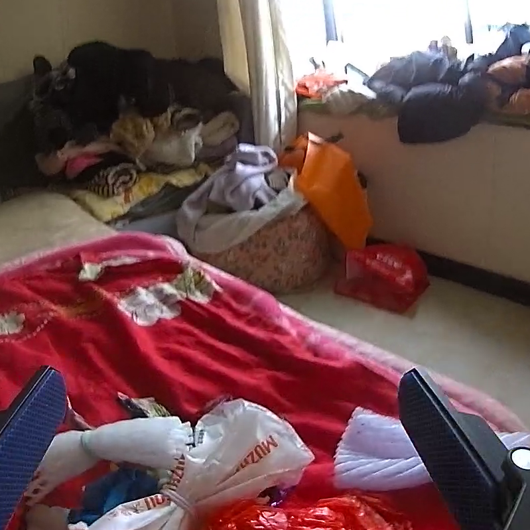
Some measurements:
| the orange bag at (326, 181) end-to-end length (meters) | 0.47 |
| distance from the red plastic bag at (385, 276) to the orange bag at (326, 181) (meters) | 0.42 |
